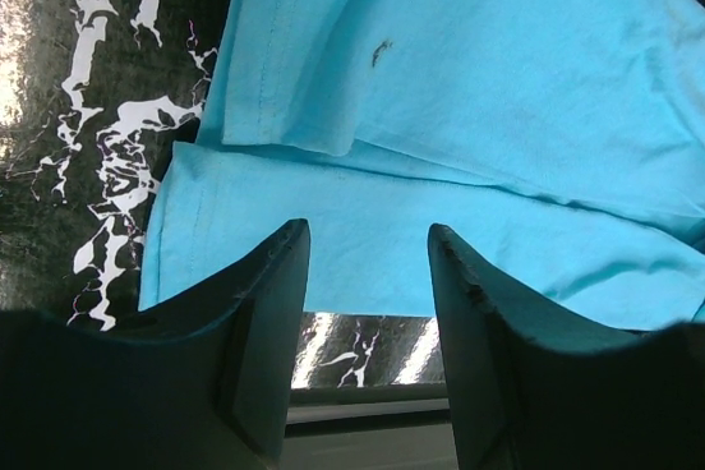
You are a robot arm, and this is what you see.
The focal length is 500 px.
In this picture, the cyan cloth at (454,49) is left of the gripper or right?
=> Easy: right.
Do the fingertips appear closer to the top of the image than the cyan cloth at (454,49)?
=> No.
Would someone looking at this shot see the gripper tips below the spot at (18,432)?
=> No.
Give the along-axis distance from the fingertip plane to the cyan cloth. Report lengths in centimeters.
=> 9.1 centimetres.
